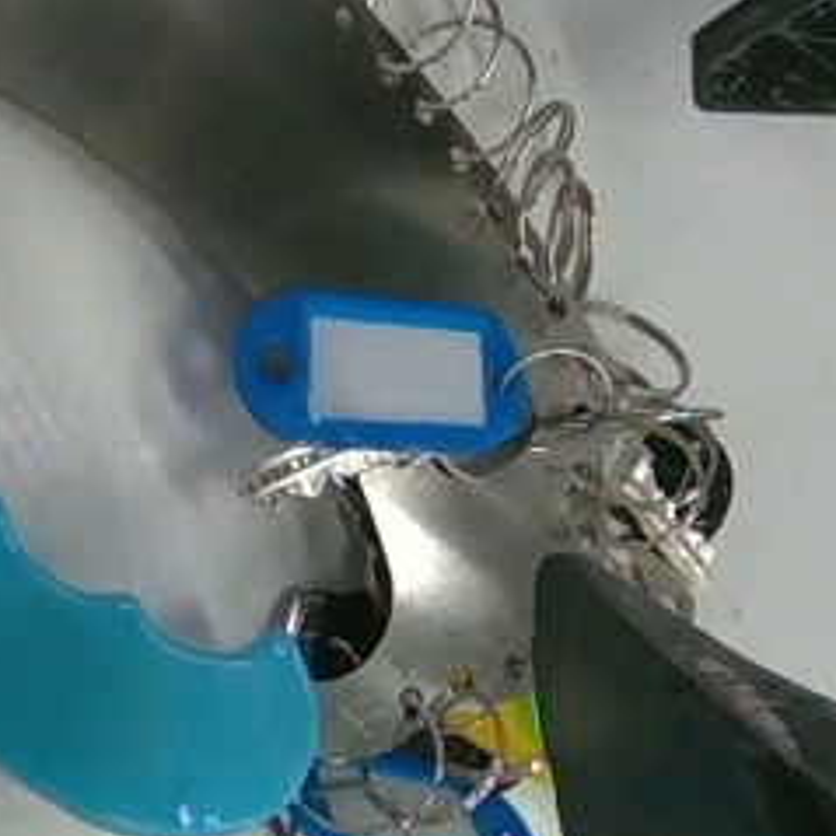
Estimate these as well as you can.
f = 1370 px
Hit the blue handle at (152, 736) from its right side, as seen in the image: would it move toward the picture's middle?
Answer: No
Seen from the camera, does reaching the blue handle at (152, 736) from its right put the hand between the blue tag at (341, 369) and the blue handle at (152, 736)?
Answer: Yes
